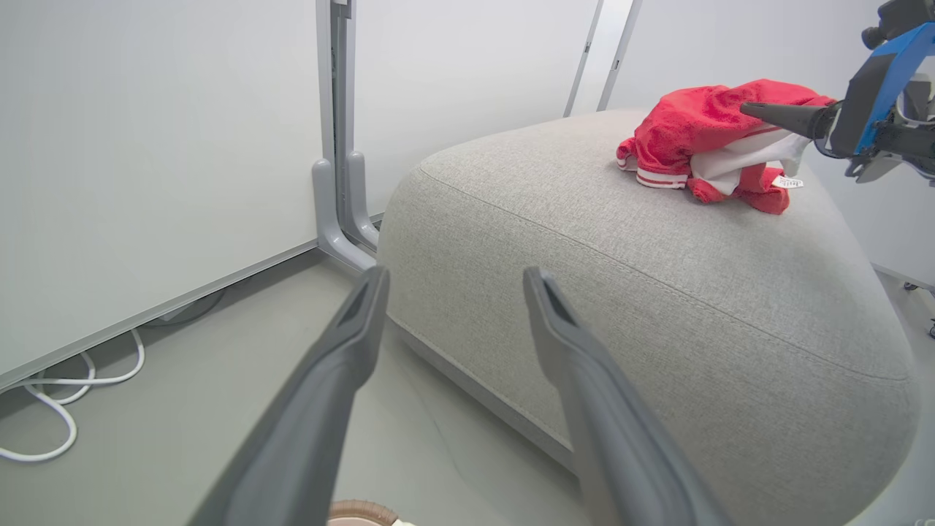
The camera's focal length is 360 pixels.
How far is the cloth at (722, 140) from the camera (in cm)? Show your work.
Real span ≈ 12.1 cm
Opposite edges: (711, 202), (732, 88)
Span in the image = √((732 - 711)² + (202 - 88)²) = 116 px
Distance from the camera = focal length · real span / span in the image = 360 · 12.1 / 116 = 37.6 cm
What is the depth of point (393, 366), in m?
0.598
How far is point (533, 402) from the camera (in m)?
0.405
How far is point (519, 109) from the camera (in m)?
1.171
